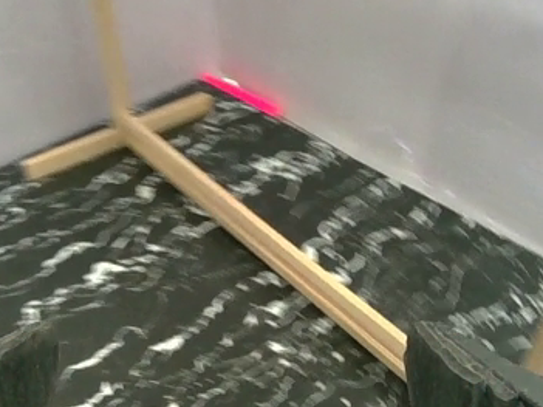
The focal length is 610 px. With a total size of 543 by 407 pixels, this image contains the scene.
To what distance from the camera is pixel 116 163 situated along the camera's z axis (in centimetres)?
78.6

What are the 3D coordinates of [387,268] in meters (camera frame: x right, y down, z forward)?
(0.121, 0.068, 0.632)

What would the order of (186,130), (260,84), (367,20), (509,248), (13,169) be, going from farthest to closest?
(260,84)
(186,130)
(13,169)
(367,20)
(509,248)

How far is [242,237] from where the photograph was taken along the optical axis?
657 millimetres

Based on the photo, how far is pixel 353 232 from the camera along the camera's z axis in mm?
678

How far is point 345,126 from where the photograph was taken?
2.673 ft

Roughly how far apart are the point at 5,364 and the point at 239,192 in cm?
62.4

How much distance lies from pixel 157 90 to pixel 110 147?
15.9 centimetres

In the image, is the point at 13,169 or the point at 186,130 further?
the point at 186,130

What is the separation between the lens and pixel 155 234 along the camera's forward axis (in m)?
0.676

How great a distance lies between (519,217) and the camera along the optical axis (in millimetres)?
669

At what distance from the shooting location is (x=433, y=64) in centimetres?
68.1

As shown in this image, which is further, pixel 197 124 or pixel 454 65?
pixel 197 124

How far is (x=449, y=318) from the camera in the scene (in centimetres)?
57.7

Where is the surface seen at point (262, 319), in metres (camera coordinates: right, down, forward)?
(-0.009, 0.112, 0.578)

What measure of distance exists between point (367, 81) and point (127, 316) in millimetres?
405

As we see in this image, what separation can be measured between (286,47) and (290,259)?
0.362 meters

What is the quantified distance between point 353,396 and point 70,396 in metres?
0.243

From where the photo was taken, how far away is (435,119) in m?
0.707

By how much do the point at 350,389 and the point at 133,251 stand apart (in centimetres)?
28.0

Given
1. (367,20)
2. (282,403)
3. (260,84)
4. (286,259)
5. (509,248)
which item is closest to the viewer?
(282,403)

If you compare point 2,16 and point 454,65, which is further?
point 2,16

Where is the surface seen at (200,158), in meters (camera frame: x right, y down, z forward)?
(-0.091, -0.056, 0.792)
